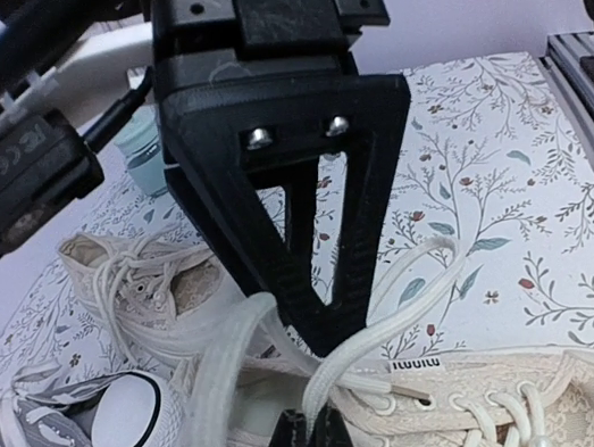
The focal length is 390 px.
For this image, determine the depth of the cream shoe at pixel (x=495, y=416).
12.4 cm.

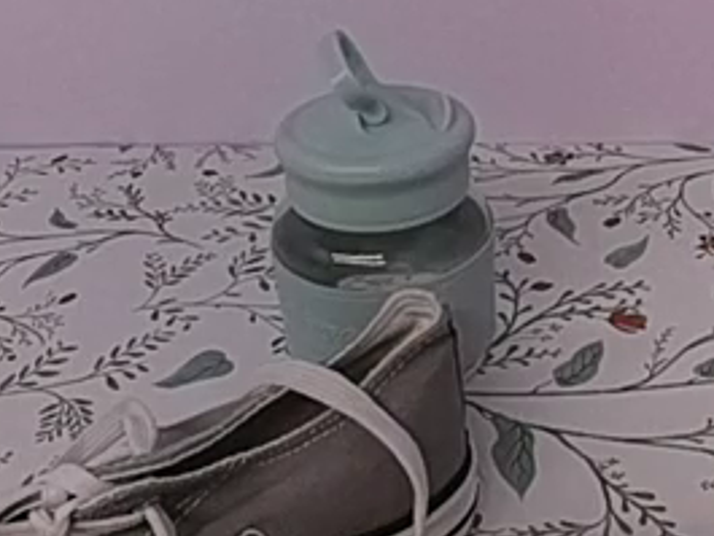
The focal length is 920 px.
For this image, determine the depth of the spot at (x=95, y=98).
52.8 cm.

